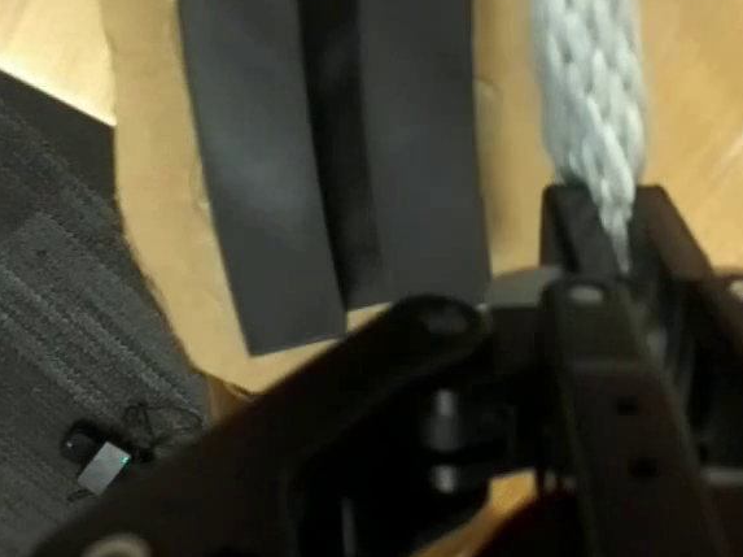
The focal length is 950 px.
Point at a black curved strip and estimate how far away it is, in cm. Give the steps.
Location: (425, 1)
Edges: (359, 26), (472, 25)
Apparent size = √((472 − 359)² + (26 − 25)²) = 113 px
Physical size ≈ 2.5 cm
Distance from the camera = focal length × physical size ÷ apparent size = 950 × 2.5 ÷ 113 = 21.0 cm
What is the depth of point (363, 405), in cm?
10.2
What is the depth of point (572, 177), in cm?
16.4
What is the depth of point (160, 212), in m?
0.241
